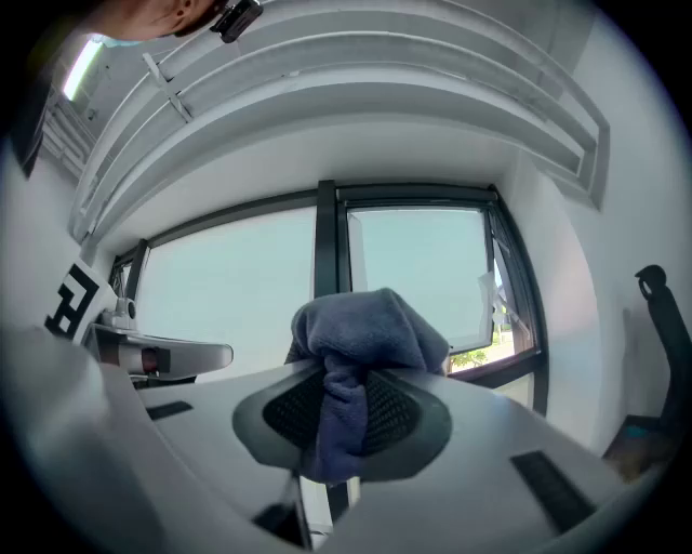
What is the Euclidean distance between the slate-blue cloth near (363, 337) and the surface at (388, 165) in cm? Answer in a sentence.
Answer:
The estimated distance from the surface at (388, 165) to the slate-blue cloth near (363, 337) is 78.6 cm.
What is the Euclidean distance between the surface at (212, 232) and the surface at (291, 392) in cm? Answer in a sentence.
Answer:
The estimated distance from the surface at (291, 392) to the surface at (212, 232) is 113.6 cm.
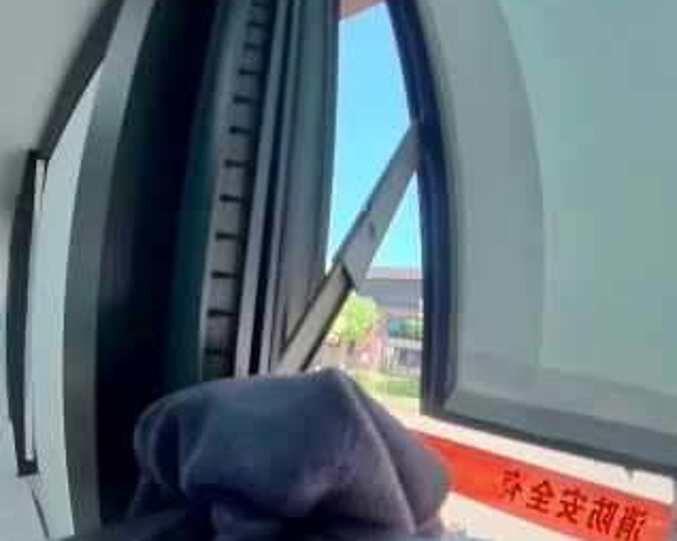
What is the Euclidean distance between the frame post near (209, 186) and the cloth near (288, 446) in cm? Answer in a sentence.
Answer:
The estimated distance from the cloth near (288, 446) to the frame post near (209, 186) is 9.2 cm.
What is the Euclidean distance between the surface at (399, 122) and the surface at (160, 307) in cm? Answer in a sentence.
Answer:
The estimated distance from the surface at (160, 307) to the surface at (399, 122) is 29.4 cm.
